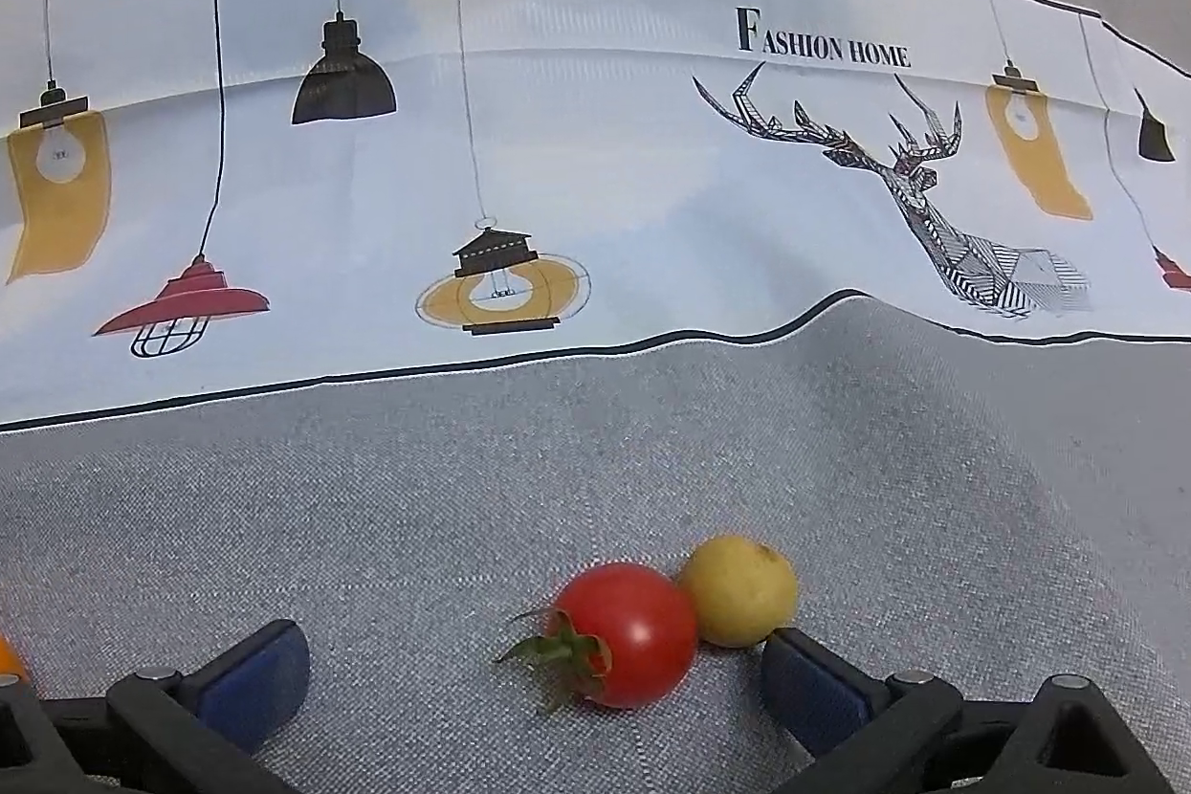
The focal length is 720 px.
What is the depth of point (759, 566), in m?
0.143
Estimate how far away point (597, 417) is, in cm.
20.6
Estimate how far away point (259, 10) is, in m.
0.303
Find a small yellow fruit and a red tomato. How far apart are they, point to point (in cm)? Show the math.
Small yellow fruit: pixel (740, 591), depth ≈ 14.0 cm
Red tomato: pixel (635, 634), depth ≈ 13.0 cm
Gap in the image plane ≈ 2.4 cm
Depth gap = 14.0 − 13.0 = 1.0 cm
Straight-line distance = √(gap in the image plane² + depth gap²) = √(2.4² + 1.0²) = 2.6 cm
